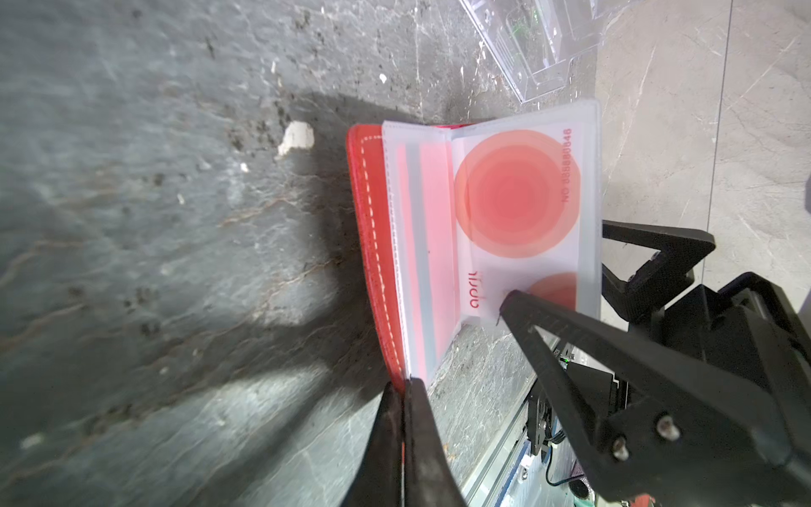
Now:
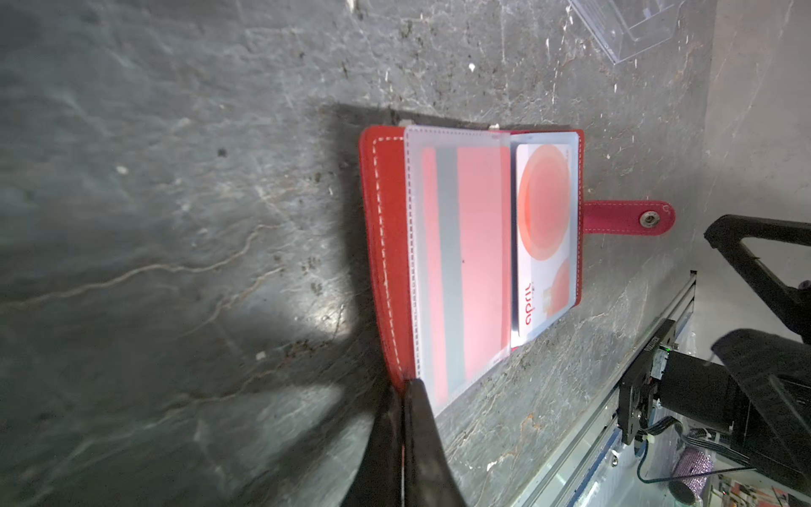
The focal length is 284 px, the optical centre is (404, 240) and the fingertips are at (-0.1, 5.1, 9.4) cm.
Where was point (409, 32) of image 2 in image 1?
[306, 23]
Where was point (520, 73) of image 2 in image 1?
[435, 95]
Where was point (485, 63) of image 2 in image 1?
[398, 77]
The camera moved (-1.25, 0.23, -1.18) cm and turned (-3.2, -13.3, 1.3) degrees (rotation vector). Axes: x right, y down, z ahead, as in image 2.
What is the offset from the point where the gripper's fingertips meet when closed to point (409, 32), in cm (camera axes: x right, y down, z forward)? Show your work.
Same point in image 1: (306, 23)
Lens distortion: small
Corrected for the turn = (306, 23) rotated by (3.2, 13.3, -1.3) degrees = (368, 11)
Parallax in x = 368 - 409 = -41 px
Pixels from centre = 368 - 404 = -36 px
Depth = (focal length · move right - pixels from centre · move ahead) / parallax = (284 · (-1.25) - (-36) · (-1.18)) / (-41) = (-355 - 42.48) / (-41) = -397.48 / (-41) = 9.7 cm
Right of the camera ≈ 0.2 cm
Down from the camera ≈ -6.7 cm
From the fingertips = (right, down, depth) - fingertips = (0.2, -6.7, 9.7) - (-0.1, 5.1, 9.4) = (0.3, -11.8, 0.3) cm
Is that point where the fingertips would close? no
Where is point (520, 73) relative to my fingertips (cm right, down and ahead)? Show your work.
Same point in image 1: (435, 95)
Lens distortion: small
Corrected for the turn = (435, 95) rotated by (3.2, 13.3, -1.3) degrees = (503, 64)
Parallax in x = 503 - 520 = -17 px
Pixels from centre = 503 - 404 = 99 px
Depth = (focal length · move right - pixels from centre · move ahead) / parallax = (284 · (-1.25) - 99 · (-1.18)) / (-17) = (-355 - (-116.82)) / (-17) = -238.18 / (-17) = 14.0 cm
Right of the camera ≈ 5.7 cm
Down from the camera ≈ -7.7 cm
From the fingertips = (right, down, depth) - fingertips = (5.7, -7.7, 14.0) - (-0.1, 5.1, 9.4) = (5.8, -12.8, 4.6) cm
Is that point where the fingertips would close? no
